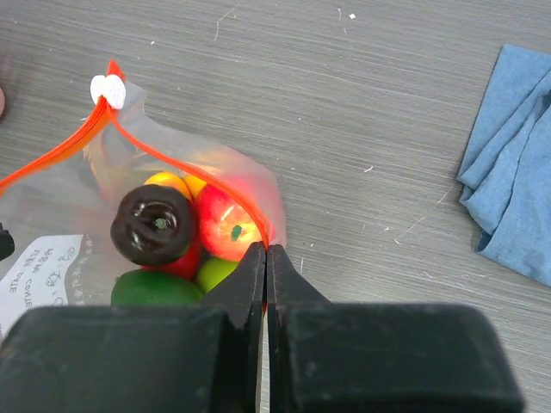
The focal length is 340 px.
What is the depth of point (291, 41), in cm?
43.0
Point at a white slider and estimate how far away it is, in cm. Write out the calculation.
Pixel: (106, 89)
Opposite edges: (90, 92), (126, 92)
Apparent size = 126 - 90 = 36 px
True size ≈ 1.6 cm
Distance = focal length · true size / apparent size = 340 · 1.6 / 36 = 15.1 cm
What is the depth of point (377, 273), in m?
0.37
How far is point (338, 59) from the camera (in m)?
0.42
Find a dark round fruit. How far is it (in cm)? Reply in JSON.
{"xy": [155, 224], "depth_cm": 24.7}
